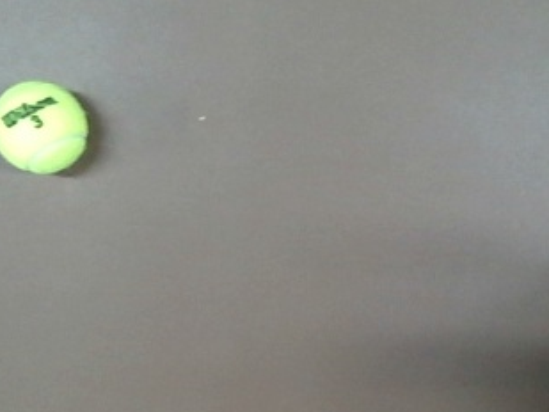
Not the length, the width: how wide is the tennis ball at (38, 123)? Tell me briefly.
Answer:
Close to 67 mm.
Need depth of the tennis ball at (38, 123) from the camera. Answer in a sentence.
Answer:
I'd estimate 493 mm.
